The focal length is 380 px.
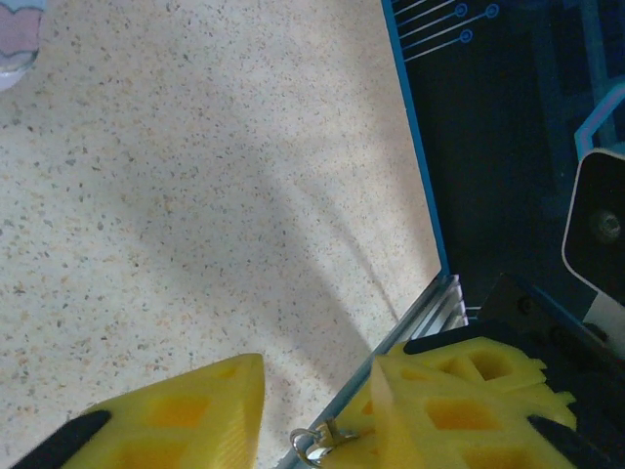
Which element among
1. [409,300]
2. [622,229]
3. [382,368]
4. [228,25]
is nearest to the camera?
[382,368]

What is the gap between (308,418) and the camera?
30.4 cm

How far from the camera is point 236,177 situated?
0.276 m

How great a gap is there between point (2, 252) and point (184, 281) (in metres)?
0.091

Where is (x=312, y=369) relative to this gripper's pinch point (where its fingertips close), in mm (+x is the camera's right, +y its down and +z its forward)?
(-2, 78, 222)

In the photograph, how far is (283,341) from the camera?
293 mm

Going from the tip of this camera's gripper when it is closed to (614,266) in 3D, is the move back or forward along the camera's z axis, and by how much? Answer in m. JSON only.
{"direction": "forward", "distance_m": 0.020}

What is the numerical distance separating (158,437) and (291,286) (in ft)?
0.825

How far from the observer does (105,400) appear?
0.186 m

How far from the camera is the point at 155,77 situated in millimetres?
232

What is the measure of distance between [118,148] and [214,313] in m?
0.114

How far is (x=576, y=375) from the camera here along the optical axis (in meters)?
0.109

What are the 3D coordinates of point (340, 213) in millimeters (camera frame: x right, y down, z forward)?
(28, -21, 382)

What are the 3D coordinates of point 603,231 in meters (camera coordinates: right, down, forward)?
(0.089, -0.001, 0.115)

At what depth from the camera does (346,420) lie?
100 millimetres

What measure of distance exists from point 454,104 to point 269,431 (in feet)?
1.758

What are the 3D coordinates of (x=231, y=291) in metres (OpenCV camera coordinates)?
(-0.055, 0.039, 0.259)

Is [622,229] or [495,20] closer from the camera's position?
[622,229]

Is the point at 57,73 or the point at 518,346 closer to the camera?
the point at 518,346

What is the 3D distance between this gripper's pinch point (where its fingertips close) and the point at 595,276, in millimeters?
96

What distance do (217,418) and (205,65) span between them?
0.258m

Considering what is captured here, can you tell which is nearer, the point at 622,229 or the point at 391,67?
the point at 622,229

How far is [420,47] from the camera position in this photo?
0.600 meters

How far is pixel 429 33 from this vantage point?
58.8cm

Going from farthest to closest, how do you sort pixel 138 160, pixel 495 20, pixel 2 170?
pixel 495 20
pixel 138 160
pixel 2 170

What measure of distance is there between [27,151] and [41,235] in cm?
3.9

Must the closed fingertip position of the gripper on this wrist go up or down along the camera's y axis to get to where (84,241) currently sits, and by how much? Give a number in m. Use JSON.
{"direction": "up", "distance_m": 0.030}
